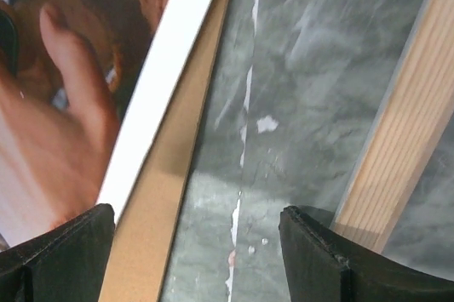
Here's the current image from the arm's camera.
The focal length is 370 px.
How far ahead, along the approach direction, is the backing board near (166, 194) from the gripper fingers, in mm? About 22 mm.
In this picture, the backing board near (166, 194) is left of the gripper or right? Left.
